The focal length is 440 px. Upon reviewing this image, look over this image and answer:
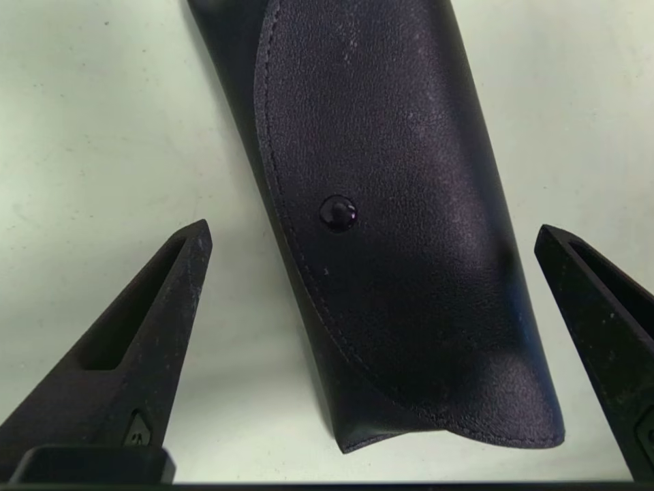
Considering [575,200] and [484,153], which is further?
[575,200]

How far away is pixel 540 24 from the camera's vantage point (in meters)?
0.158

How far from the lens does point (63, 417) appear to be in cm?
6.6

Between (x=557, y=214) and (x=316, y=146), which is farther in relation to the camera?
(x=557, y=214)

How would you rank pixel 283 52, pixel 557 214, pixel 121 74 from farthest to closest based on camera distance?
pixel 557 214, pixel 121 74, pixel 283 52

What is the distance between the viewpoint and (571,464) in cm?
17.1

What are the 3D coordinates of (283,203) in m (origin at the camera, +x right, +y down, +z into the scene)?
(-0.012, -0.012, 0.124)

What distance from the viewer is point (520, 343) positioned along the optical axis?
0.127 m

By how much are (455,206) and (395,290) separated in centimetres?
2.9

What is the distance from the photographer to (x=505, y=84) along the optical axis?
158 millimetres

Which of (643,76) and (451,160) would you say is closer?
(451,160)

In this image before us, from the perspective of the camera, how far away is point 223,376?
0.501 feet

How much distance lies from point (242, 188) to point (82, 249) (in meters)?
0.056

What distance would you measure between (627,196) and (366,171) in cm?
11.5

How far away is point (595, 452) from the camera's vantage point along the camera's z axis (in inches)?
6.78

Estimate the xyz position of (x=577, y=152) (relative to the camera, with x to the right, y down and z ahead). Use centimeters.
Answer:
(9.5, -3.5, 16.3)

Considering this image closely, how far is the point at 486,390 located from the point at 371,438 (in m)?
0.046

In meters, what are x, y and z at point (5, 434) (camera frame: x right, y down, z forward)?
(-0.046, 0.027, 0.063)

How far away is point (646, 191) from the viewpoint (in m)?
0.168

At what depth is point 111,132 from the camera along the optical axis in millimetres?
143

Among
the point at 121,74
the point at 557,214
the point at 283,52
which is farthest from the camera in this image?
the point at 557,214

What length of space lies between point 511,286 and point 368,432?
6.8cm

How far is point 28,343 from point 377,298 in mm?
114
